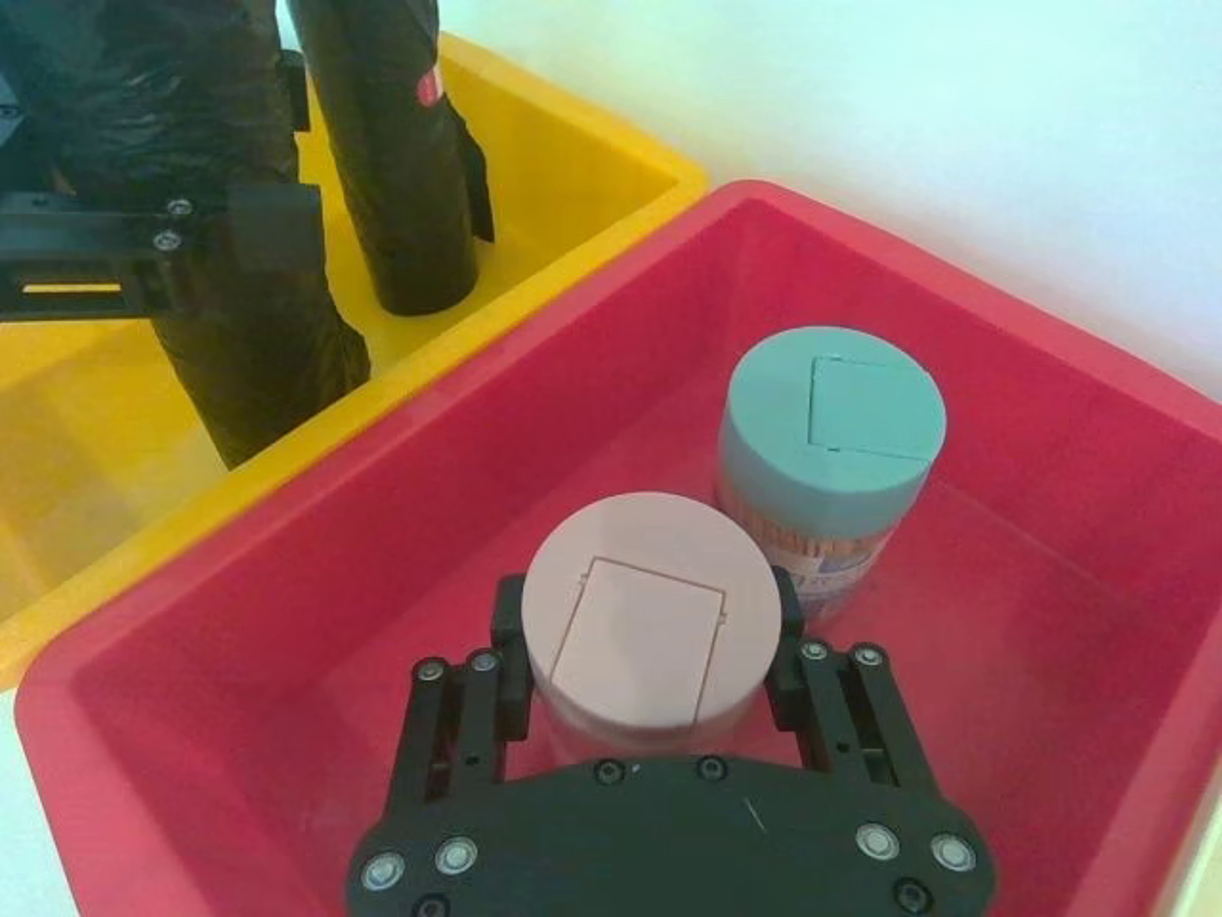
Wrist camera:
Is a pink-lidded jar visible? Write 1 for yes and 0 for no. 1
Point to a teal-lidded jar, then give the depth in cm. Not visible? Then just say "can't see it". (829,449), 16.3 centimeters
